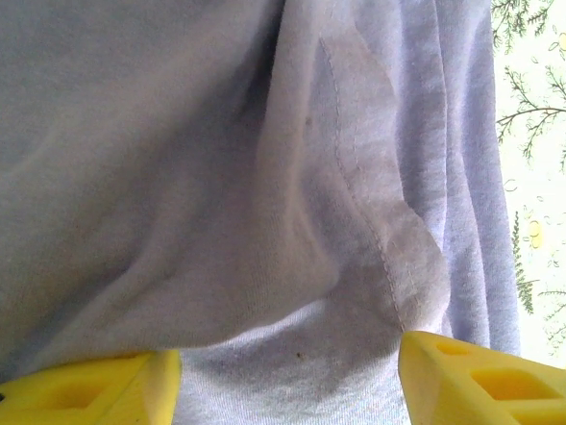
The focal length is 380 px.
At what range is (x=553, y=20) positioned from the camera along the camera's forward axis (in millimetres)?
177

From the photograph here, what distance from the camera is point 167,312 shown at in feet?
0.278

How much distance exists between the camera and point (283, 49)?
0.106 meters

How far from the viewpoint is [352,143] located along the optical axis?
118mm

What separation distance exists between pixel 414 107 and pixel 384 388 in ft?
0.307

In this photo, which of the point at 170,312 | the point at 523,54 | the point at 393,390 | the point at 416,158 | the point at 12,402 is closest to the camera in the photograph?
the point at 12,402

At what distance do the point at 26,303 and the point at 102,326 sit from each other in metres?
0.017

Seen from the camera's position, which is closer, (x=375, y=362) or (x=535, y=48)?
(x=375, y=362)

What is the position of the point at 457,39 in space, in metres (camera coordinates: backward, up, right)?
(-0.141, 0.065, 0.066)

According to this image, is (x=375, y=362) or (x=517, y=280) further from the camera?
(x=517, y=280)

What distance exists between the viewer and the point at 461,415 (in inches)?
2.46

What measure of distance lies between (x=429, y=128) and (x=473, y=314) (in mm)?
72

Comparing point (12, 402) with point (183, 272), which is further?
point (183, 272)

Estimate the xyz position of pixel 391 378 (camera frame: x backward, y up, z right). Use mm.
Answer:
(-106, -47, 31)

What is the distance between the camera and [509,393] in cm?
7.1

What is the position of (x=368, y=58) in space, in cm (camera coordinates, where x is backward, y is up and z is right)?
(-12.2, 5.1, 2.8)

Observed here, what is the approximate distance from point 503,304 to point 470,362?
0.100 metres

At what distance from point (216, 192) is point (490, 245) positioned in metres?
0.116

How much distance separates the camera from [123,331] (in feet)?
0.263

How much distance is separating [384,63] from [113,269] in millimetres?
106

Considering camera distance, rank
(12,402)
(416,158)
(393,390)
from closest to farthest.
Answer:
(12,402)
(393,390)
(416,158)

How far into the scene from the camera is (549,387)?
6.3 cm

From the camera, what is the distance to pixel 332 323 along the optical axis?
107 millimetres
